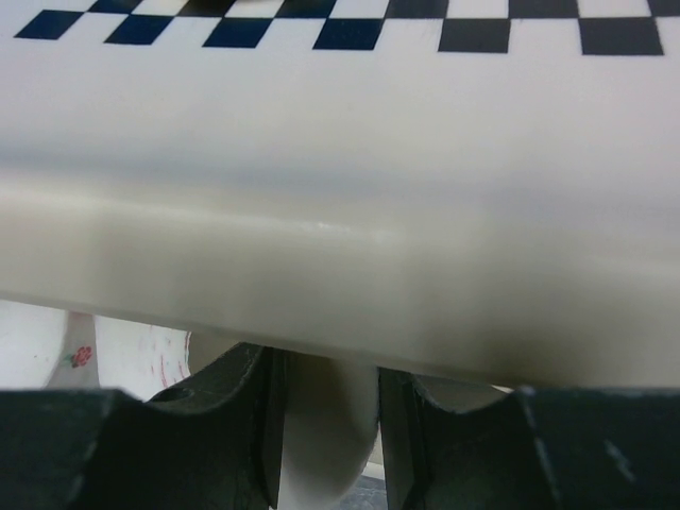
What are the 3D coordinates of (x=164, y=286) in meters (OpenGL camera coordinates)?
(-0.028, -0.005, -0.066)

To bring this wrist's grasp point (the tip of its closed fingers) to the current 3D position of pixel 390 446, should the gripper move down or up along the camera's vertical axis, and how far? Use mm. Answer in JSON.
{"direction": "down", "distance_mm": 30}

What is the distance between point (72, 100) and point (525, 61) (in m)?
0.083

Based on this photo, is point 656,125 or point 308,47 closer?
point 656,125

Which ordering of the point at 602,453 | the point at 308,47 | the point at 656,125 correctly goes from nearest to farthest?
the point at 602,453 → the point at 656,125 → the point at 308,47

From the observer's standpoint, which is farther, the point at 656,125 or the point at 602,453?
the point at 656,125

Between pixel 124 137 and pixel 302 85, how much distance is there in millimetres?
32

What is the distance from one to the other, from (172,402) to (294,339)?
0.022 metres

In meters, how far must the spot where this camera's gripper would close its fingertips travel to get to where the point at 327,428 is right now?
0.040

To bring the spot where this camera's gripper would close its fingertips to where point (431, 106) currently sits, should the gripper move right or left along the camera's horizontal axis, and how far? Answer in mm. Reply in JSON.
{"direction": "right", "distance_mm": 17}

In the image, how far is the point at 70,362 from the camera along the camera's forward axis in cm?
14.5

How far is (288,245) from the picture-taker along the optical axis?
5.7cm

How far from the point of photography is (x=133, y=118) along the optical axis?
73 millimetres

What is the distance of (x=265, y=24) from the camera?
87mm

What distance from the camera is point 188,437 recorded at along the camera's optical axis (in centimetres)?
4.6

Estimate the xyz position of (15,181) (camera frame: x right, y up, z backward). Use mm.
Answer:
(-52, 12, -67)

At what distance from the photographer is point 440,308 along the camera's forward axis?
57mm

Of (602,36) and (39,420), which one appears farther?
(602,36)

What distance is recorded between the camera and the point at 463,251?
5.3 cm

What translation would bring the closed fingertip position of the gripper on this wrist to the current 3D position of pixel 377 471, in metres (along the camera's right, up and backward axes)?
(0.041, -0.192, -0.259)

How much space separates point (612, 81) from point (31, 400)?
8.7cm

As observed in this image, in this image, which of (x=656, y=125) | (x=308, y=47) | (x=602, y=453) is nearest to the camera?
(x=602, y=453)

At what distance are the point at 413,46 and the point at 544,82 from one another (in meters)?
0.024

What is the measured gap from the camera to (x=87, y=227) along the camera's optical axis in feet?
0.210

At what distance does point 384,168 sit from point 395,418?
2.63 inches

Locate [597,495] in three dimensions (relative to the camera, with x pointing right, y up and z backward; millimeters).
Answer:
(19, -18, -31)

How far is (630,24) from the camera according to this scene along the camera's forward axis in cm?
7.5
